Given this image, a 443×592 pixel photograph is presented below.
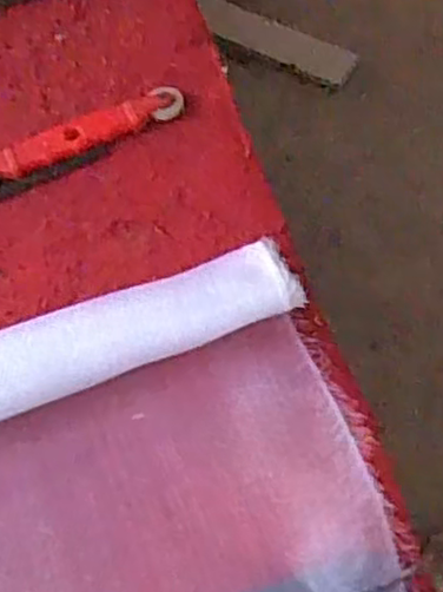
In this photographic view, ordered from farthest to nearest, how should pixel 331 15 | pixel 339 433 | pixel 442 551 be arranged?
pixel 331 15 → pixel 339 433 → pixel 442 551

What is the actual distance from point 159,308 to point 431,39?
162.0 centimetres

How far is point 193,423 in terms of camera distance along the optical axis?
0.586 metres

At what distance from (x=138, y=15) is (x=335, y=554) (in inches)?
19.96

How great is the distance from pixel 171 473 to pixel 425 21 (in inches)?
67.76

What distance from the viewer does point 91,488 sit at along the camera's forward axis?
0.580 meters

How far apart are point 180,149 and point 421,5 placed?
1541 millimetres

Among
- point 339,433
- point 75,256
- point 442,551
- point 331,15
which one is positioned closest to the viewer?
point 442,551

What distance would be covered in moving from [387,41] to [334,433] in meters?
1.692

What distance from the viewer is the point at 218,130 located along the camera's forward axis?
705mm

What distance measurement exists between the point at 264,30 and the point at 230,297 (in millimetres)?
1417

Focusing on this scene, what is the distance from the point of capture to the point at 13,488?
22.98 inches

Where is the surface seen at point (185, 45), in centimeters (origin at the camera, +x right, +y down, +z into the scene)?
(-3.4, -23.2, 74.0)

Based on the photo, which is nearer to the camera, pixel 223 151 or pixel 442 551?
pixel 442 551

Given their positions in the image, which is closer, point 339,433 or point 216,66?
point 339,433

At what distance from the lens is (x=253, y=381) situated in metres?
0.586

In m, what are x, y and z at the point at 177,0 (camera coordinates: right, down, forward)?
(-0.043, -0.285, 0.770)

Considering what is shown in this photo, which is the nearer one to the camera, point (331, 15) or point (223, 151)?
point (223, 151)

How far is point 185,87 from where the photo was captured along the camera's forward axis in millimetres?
729

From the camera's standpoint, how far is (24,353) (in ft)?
1.879

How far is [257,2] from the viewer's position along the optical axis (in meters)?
2.076

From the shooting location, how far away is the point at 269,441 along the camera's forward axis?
1.866 ft

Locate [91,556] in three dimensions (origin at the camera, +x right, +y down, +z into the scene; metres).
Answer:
(-0.085, 0.170, 0.559)
